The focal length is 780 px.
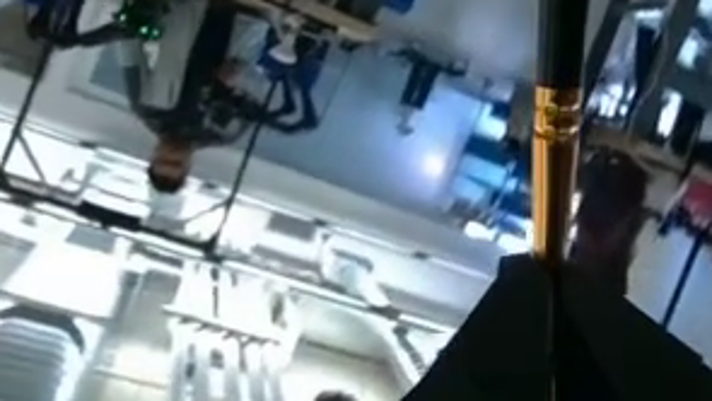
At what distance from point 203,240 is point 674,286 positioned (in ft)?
8.37

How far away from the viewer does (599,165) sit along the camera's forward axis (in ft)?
10.88

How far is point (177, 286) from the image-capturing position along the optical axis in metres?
4.75

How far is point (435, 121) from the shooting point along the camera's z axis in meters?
4.84

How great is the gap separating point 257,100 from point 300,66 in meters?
0.24

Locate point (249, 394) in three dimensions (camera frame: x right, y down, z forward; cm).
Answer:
(-53.1, 100.5, 425.3)

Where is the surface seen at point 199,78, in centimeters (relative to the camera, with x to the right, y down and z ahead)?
(-65.4, -52.4, 344.6)

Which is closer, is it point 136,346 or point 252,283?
point 136,346

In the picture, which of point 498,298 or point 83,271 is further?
point 83,271

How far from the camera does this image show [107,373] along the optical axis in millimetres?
4048

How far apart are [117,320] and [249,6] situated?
7.125 ft

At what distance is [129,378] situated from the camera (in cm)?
406.9

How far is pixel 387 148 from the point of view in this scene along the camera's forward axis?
4.83 metres

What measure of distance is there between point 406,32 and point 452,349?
4.88m

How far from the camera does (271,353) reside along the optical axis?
455.2 cm

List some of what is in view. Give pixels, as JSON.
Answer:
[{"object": "thin paintbrush", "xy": [568, 3]}]

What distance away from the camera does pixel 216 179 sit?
4.14 metres

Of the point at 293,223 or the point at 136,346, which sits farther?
the point at 293,223
